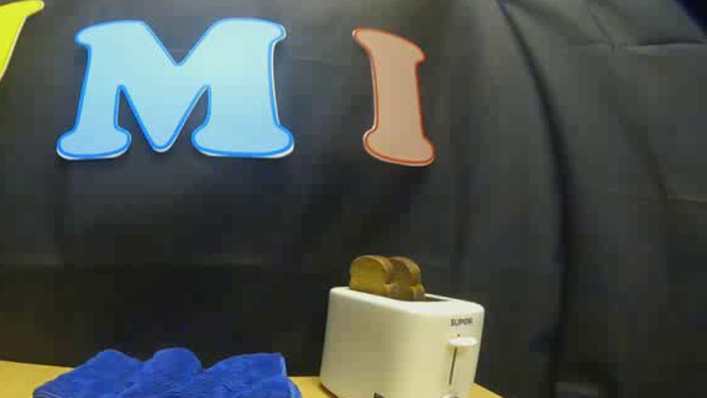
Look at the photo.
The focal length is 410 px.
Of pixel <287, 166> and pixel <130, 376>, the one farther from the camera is pixel <287, 166>.
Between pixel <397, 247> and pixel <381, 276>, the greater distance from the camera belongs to pixel <397, 247>.
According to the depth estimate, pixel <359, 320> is forty-nine centimetres from the camera.
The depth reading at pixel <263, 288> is sixty centimetres.
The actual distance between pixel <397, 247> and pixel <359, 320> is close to twenty-five centimetres.
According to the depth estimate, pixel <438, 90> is eighty-seven centimetres from the camera.
